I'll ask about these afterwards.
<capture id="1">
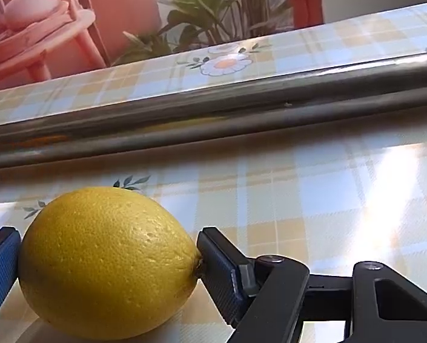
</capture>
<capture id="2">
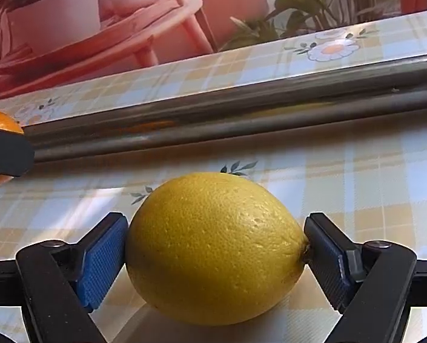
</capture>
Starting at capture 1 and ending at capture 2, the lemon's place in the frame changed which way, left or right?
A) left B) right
B)
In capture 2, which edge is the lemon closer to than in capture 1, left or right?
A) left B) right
B)
